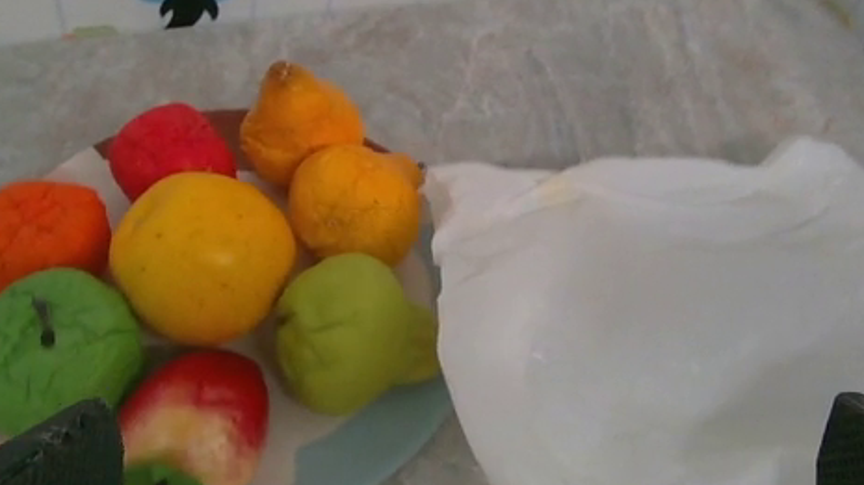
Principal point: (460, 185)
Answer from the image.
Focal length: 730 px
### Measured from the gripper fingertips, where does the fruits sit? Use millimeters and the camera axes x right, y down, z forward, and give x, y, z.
[-108, -1, 212]

